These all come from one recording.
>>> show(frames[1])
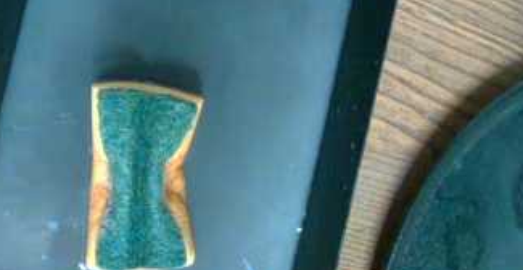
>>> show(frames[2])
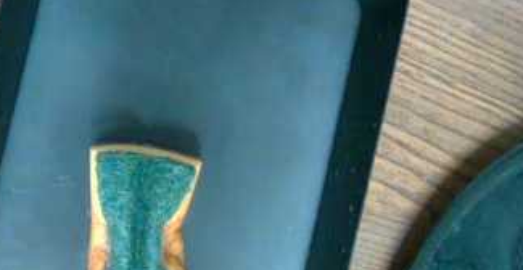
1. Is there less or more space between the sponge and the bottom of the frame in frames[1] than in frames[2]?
more
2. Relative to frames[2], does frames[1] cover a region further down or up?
down
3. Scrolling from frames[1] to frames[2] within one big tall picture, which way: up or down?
up
